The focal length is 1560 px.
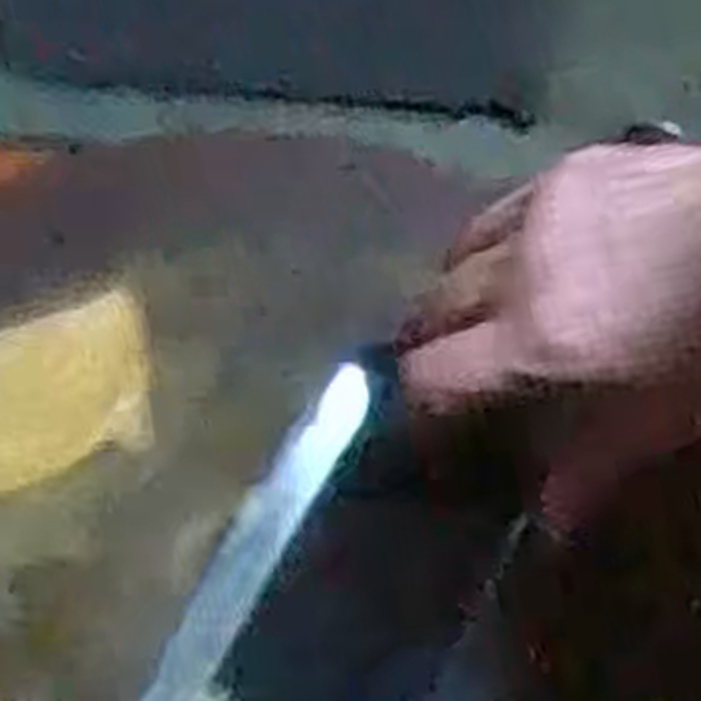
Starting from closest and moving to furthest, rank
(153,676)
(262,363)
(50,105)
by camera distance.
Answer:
(153,676) → (262,363) → (50,105)

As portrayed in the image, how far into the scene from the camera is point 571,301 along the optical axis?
1.434 ft

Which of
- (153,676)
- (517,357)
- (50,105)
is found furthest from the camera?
(50,105)

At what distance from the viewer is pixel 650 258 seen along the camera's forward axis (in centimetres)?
43.7

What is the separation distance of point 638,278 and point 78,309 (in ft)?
0.69

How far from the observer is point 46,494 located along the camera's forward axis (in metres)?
0.53

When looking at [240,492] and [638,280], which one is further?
[240,492]

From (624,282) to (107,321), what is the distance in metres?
0.19

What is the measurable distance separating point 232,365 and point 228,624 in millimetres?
96

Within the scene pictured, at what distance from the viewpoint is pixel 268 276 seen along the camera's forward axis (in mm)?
560

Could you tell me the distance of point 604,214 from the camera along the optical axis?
17.53 inches

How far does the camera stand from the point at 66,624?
50.1 centimetres

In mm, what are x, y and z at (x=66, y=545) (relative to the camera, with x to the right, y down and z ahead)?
(-94, 64, 520)

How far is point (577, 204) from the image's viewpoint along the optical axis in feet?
1.47

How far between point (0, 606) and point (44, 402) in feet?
0.25

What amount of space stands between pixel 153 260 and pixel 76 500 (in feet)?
0.29

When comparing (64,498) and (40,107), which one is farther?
(40,107)

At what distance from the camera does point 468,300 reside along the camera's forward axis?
18.06 inches

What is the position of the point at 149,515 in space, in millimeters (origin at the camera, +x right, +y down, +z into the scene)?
(-67, 55, 523)

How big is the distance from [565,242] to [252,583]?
148mm

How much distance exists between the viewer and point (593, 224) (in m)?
0.45

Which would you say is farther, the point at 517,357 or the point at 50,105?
the point at 50,105

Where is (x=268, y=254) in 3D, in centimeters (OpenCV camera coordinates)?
(-3.0, -3.5, 56.8)
